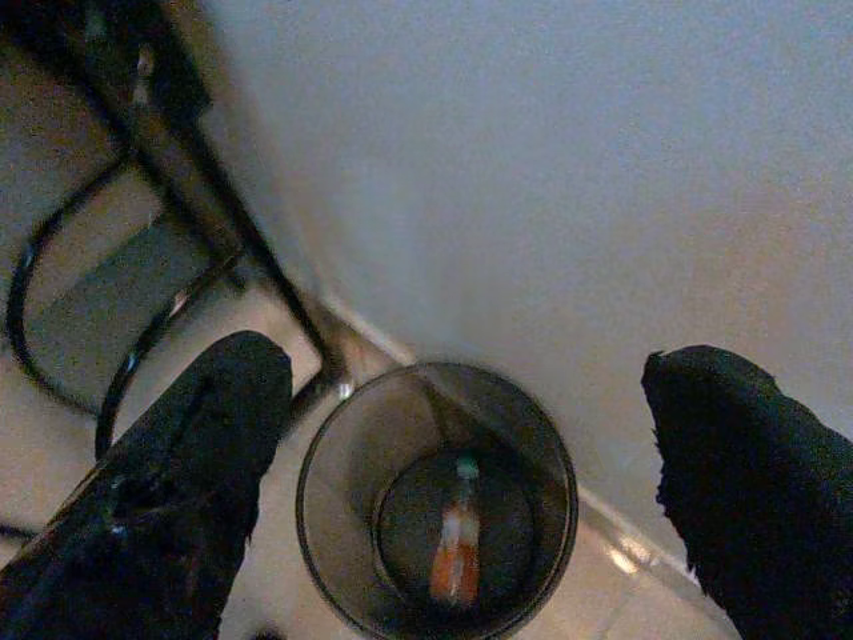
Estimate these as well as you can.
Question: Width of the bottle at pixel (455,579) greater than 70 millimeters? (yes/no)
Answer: No

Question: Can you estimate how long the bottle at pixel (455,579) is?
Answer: 166 millimeters

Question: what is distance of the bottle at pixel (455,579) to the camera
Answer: 605 millimeters

